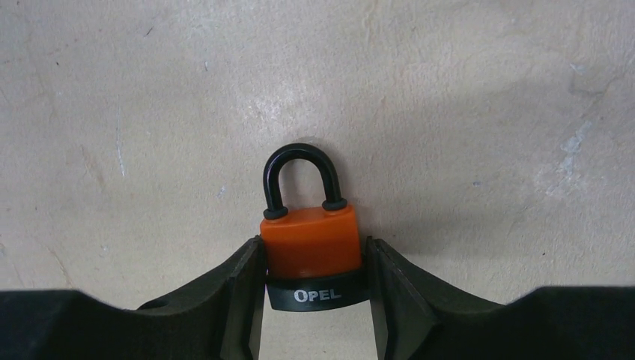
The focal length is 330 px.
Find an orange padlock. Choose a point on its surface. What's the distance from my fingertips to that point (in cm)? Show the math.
Where the fingertips would meet: pixel (319, 242), depth ≈ 14.8 cm
Orange padlock: pixel (316, 277), depth ≈ 13.8 cm
Ahead = object depth − fingertip depth = 13.8 − 14.8 = -1.0 cm
Right of the fingertips ≈ -0.1 cm
Down from the fingertips ≈ 1.3 cm
Straight-line distance = √(ahead² + right² + down²) = √((-1.0)² + (-0.1)² + 1.3²) = 1.6 cm
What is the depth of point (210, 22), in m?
0.14
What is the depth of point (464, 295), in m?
0.08
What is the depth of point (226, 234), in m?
0.17
